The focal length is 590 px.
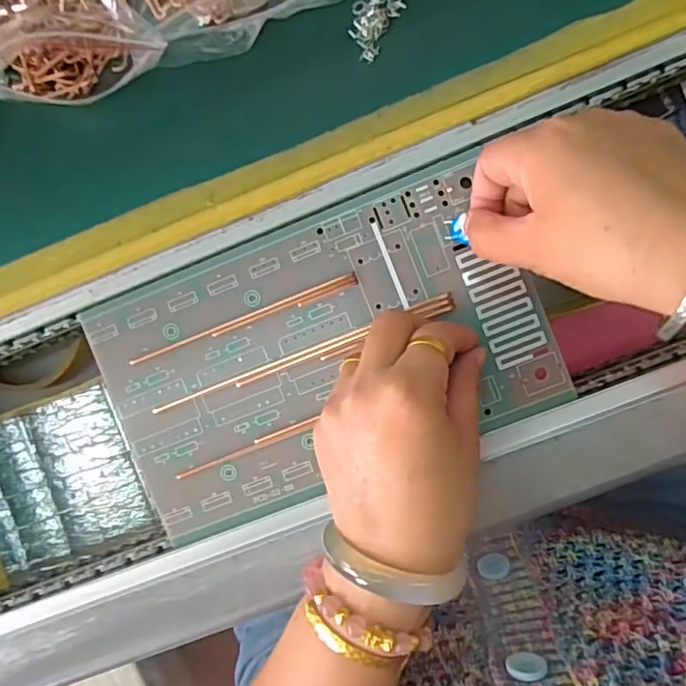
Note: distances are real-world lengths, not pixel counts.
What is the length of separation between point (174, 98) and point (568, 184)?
19.4 cm

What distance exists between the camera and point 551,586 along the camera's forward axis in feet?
0.97

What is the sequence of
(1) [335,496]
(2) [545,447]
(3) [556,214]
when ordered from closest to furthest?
(3) [556,214] < (1) [335,496] < (2) [545,447]

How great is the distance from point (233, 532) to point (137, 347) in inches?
4.32

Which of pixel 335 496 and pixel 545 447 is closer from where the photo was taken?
pixel 335 496

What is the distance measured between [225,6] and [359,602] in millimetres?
281

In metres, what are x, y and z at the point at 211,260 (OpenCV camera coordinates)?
(-0.068, -0.043, 0.305)

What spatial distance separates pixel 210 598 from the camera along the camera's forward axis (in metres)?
0.31

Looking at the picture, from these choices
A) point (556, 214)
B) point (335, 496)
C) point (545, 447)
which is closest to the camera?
point (556, 214)

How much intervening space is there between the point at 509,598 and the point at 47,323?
280 millimetres

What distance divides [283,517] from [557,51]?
0.868 feet

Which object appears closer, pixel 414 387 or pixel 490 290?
pixel 414 387

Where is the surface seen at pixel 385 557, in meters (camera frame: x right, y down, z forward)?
(0.017, 0.085, 0.234)

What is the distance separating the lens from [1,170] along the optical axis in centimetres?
30.8

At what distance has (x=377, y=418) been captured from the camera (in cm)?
23.5

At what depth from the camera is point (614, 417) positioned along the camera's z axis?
28.7 cm

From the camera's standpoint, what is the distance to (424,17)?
11.08 inches

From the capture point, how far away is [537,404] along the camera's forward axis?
300mm

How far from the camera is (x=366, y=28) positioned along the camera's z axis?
281mm

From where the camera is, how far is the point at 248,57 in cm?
28.9

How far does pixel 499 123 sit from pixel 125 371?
22.8cm

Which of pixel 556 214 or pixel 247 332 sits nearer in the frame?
pixel 556 214

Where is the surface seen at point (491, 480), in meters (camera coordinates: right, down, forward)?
(0.074, 0.068, 0.294)
